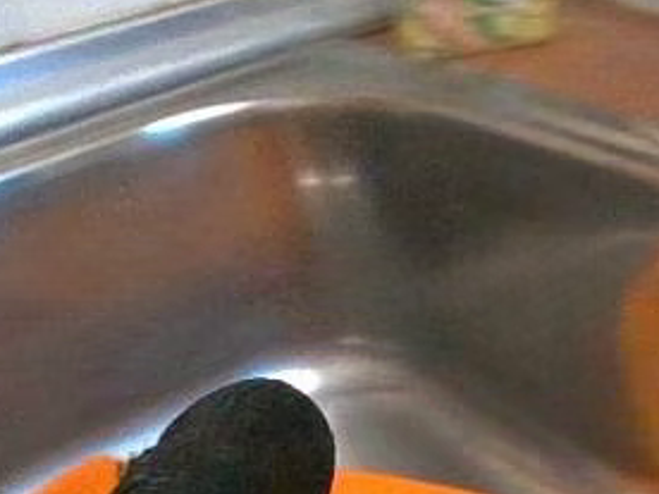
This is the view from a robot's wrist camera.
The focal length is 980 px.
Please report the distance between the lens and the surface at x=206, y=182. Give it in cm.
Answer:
43.2 centimetres
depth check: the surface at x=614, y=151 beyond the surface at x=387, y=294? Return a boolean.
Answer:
false
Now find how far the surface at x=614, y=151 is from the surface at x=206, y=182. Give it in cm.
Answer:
18.3 centimetres
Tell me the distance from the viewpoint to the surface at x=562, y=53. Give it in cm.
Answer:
43.8 centimetres
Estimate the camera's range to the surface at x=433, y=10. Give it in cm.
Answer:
44.9 centimetres
